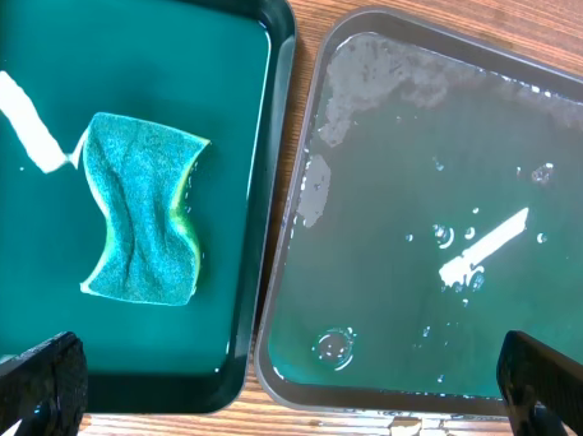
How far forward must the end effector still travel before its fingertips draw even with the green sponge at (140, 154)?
0.161 m
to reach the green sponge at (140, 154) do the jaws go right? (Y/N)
N
